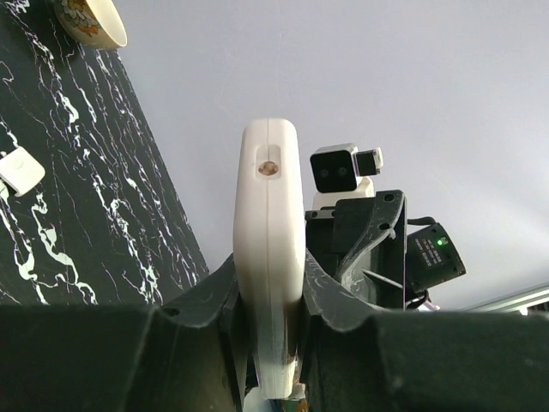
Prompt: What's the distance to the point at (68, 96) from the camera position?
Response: 17.7 in

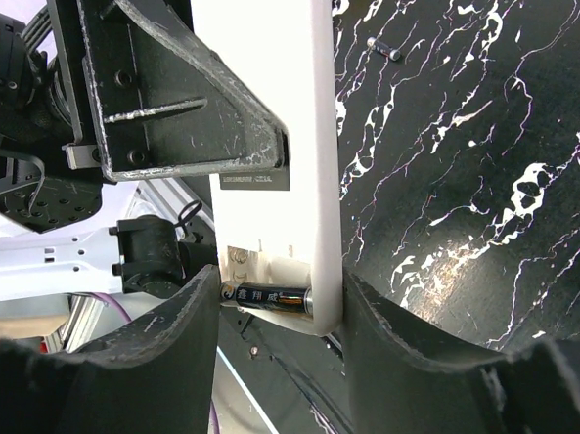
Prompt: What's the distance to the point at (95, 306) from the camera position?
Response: 30.9 in

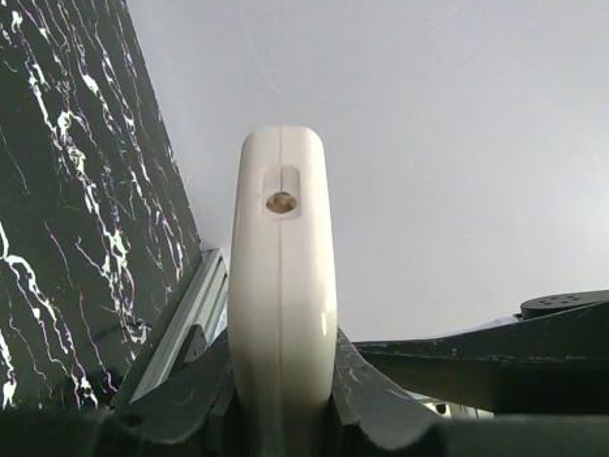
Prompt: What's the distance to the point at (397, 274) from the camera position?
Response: 32.0 in

